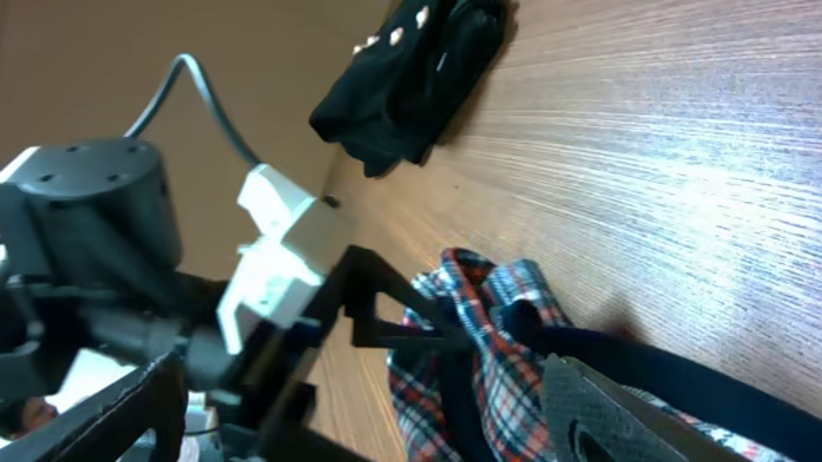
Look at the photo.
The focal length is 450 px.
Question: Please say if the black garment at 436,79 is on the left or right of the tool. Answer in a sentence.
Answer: With respect to the fingers, the black garment at 436,79 is located on the right.

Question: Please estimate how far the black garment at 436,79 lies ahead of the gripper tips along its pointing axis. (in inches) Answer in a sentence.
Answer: In the gripper's forward direction, the gap from the tips to the black garment at 436,79 measures 16.1 in.

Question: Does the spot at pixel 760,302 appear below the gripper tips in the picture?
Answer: No.

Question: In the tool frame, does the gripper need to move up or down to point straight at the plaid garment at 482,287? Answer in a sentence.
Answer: For pointing at the plaid garment at 482,287, the required vertical shift in the gripper frame is down.

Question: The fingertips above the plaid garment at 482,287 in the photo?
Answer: No.

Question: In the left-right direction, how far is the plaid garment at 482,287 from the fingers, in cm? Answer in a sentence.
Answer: The off-center distance of the plaid garment at 482,287 from the gripper centerline is 6.2 cm to the right.

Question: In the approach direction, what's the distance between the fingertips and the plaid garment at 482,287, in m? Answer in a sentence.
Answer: Depth-wise, along the approach, the plaid garment at 482,287 lies in front of the fingers by 0.148 m.

